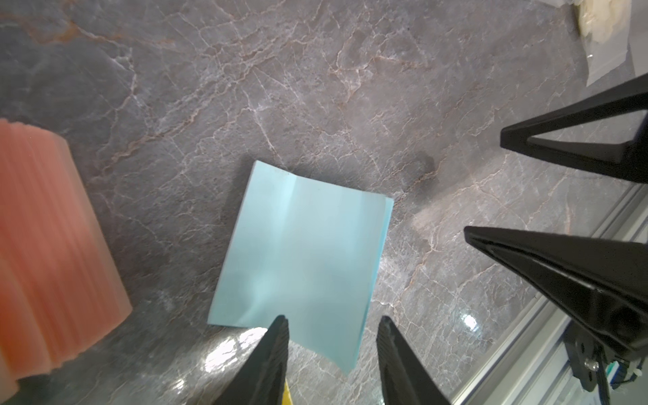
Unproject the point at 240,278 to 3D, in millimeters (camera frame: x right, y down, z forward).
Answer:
(-46, 38, 117)

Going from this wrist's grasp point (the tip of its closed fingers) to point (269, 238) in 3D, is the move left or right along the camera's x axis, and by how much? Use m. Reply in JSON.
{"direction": "left", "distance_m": 0.031}

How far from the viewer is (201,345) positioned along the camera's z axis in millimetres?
113

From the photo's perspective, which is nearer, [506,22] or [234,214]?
[234,214]

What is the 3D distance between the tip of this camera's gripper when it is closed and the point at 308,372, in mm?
61

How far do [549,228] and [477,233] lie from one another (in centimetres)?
17.7

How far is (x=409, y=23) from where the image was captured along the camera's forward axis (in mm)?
166

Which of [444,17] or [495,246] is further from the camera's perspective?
[444,17]

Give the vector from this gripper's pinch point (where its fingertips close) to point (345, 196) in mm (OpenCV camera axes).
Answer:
(9, -52, 22)

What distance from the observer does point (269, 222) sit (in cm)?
12.1

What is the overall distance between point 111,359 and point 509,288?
0.285 m

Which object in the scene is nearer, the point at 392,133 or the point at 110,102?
the point at 110,102

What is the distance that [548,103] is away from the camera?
0.237 metres

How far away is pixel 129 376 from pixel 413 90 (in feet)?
0.737

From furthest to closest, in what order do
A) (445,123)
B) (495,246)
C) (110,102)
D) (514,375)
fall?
(514,375), (445,123), (495,246), (110,102)

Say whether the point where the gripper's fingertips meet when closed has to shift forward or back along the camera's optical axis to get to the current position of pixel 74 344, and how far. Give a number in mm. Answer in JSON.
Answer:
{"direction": "back", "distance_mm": 22}

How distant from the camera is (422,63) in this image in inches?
6.73

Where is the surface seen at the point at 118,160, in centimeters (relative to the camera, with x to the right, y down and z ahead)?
(-9.5, -1.7, 10.2)

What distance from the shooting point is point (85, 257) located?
8.5 centimetres

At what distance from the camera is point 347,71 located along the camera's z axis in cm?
14.6

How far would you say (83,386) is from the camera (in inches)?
3.80

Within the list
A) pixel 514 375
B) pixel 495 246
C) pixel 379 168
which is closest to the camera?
pixel 495 246

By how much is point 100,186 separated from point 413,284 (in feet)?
0.613

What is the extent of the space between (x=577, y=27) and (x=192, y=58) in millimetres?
406

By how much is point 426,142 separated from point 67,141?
0.658 ft

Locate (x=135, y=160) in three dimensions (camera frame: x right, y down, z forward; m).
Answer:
(-0.089, -0.017, 0.104)

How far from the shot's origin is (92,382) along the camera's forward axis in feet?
0.320
